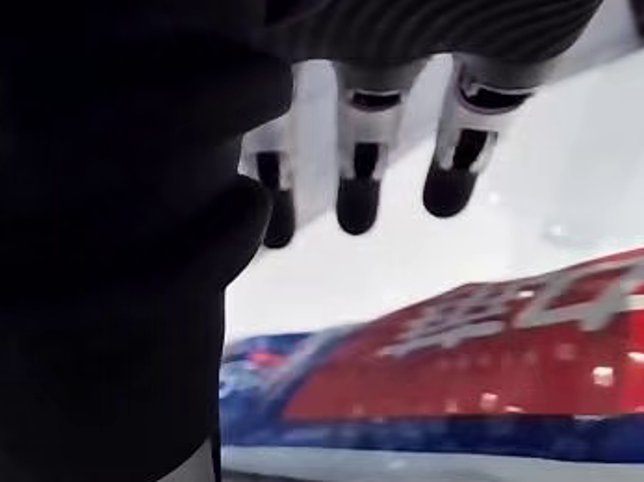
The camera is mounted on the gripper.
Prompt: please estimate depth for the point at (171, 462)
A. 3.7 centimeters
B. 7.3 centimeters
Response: B

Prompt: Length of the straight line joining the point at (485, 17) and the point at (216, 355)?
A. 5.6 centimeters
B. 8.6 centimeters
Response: A

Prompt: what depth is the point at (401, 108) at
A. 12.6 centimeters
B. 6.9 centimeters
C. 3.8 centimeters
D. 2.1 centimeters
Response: A

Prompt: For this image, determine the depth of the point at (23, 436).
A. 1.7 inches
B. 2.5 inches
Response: B

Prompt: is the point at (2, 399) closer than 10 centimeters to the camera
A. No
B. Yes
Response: B

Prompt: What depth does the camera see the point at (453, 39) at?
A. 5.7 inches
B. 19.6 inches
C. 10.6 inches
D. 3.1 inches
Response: D

